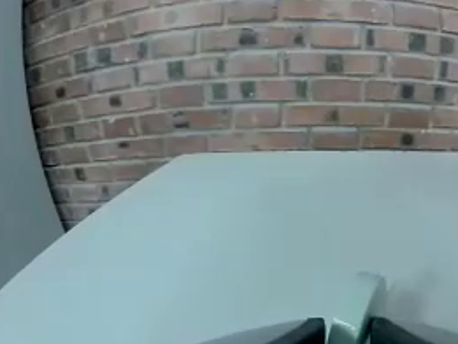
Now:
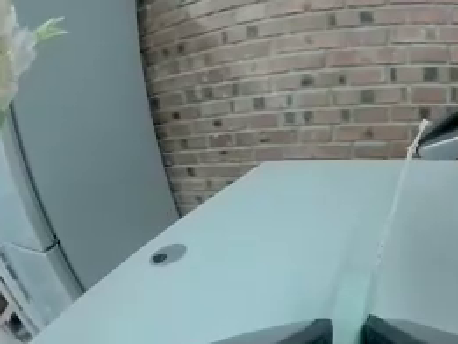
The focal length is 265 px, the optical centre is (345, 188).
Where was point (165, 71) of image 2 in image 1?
[53, 29]
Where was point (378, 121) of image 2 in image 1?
[346, 100]
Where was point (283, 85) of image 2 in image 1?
[213, 43]
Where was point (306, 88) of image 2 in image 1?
[246, 49]
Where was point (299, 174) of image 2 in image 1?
[239, 173]
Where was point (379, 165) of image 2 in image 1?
[362, 158]
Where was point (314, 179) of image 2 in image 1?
[268, 181]
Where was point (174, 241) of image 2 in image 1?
out of view
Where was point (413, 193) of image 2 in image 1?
[443, 200]
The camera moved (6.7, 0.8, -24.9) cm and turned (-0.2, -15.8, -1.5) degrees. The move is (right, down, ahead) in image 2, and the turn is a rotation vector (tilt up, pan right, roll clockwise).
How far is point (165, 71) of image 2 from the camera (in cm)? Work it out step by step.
In image 1: (53, 29)
Lens distortion: too large to triangulate
Estimated depth ≈ 84.5 cm
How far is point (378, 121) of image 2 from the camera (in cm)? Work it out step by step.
In image 1: (346, 100)
Lens distortion: small
Corrected for the turn = (346, 100) rotated by (0.2, 15.8, 1.5) degrees = (424, 96)
Parallax in x = 424 - 378 = 46 px
Pixels from centre = 424 - 345 = 79 px
Depth = (focal length × move right - pixels from centre × move ahead) / parallax = (265 × 6.7 - 79 × (-24.9)) / 46 = (1775.5 - (-1967.1)) / 46 = 3742.6 / 46 = 81.4 cm
